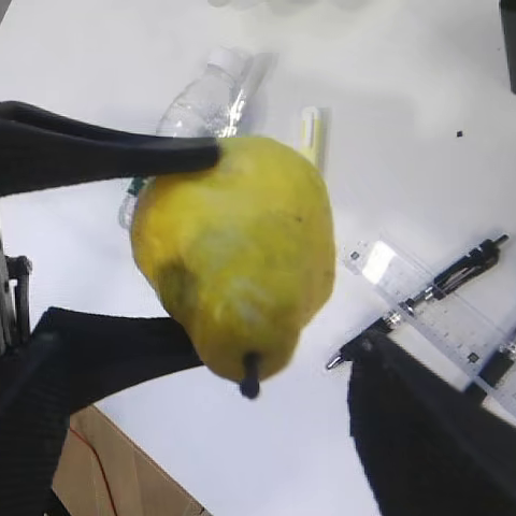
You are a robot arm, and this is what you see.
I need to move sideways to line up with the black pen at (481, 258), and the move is 0.18 m to the right.
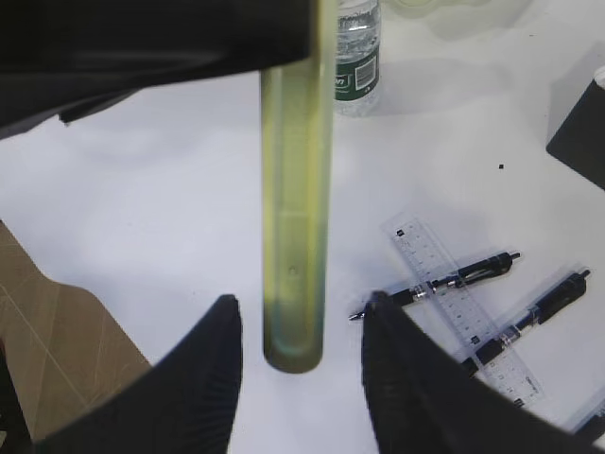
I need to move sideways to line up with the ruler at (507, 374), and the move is 0.16 m to the right.
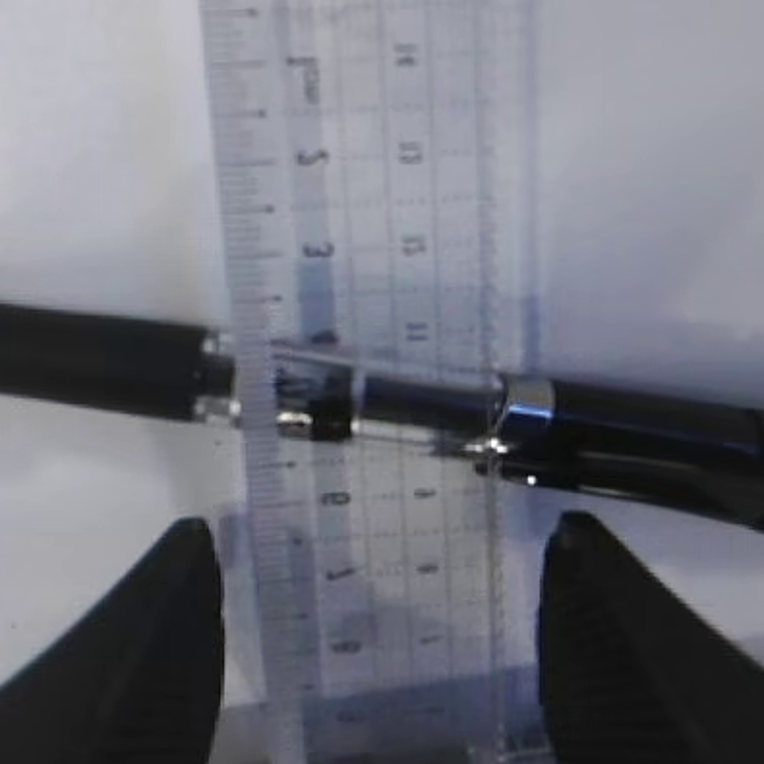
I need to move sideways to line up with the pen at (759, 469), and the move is 0.05 m to the right.
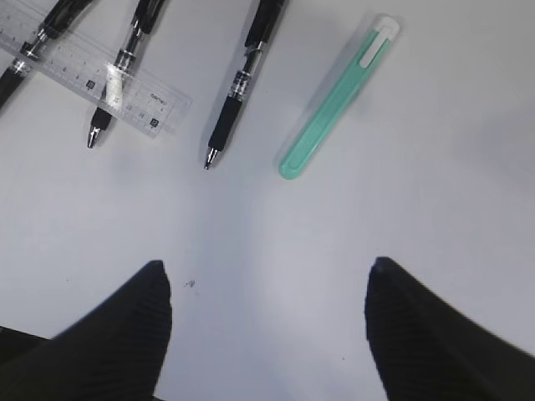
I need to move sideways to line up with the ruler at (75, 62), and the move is 0.13 m to the left.
